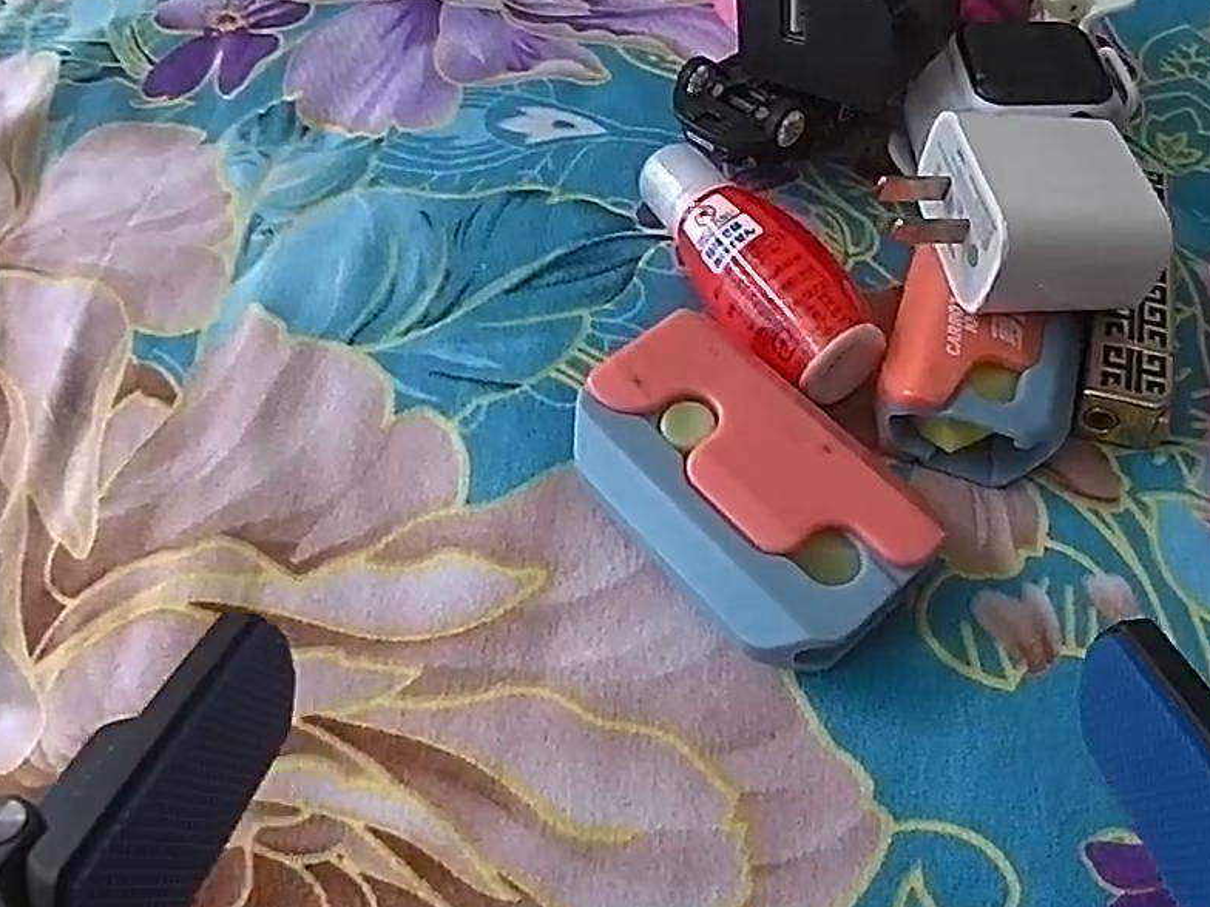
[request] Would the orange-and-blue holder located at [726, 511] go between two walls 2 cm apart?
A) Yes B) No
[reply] B
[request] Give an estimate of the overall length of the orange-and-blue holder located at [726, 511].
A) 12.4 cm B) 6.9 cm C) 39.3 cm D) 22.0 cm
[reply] B
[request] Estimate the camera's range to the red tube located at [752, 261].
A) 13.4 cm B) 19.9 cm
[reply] B
